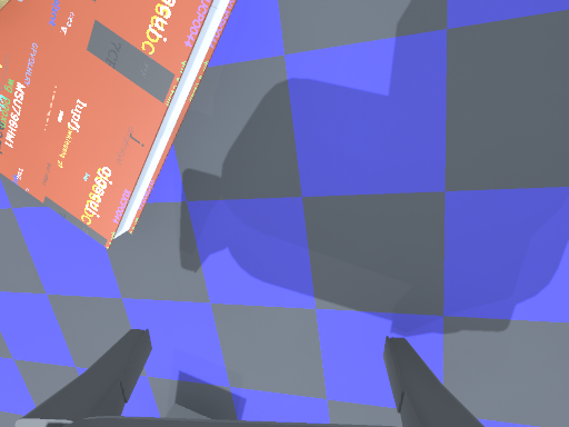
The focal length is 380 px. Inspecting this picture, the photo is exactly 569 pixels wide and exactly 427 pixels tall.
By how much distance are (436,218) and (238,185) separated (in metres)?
0.08

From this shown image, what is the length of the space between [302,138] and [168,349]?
5.46 inches

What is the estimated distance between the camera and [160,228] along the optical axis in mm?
176

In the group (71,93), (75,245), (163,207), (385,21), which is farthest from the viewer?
(75,245)

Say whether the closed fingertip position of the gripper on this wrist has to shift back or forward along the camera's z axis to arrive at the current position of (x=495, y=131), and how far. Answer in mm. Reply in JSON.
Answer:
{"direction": "back", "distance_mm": 32}

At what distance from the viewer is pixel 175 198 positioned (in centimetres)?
16.8

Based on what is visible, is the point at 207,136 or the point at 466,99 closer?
the point at 466,99

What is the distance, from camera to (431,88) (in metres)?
0.12

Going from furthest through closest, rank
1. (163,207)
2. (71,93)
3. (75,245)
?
(75,245) → (163,207) → (71,93)

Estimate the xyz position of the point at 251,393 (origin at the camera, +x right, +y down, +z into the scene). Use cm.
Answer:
(-1.7, 9.4, 19.9)

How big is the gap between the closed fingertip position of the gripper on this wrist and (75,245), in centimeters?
11.5

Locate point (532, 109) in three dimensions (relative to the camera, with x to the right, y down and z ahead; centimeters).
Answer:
(7.7, -3.2, 11.8)

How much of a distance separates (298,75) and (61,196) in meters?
0.11

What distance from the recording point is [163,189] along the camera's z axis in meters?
0.17

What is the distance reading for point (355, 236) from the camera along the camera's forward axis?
150mm

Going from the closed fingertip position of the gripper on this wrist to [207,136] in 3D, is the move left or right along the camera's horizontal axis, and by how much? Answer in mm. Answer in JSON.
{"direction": "left", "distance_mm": 24}

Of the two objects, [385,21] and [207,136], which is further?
[207,136]

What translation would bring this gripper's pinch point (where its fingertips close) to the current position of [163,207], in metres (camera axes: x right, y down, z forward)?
(-0.047, -0.055, 0.016)

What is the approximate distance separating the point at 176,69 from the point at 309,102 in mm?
47

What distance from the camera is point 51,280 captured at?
211 mm

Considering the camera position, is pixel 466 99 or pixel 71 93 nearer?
pixel 466 99

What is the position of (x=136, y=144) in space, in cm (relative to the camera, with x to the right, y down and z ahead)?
(-5.6, -2.6, 14.3)

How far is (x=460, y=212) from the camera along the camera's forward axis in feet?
0.45

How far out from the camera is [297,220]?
155 millimetres

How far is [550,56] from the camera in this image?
0.367ft

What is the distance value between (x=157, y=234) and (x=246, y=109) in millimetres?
75

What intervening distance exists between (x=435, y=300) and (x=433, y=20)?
10.1 cm
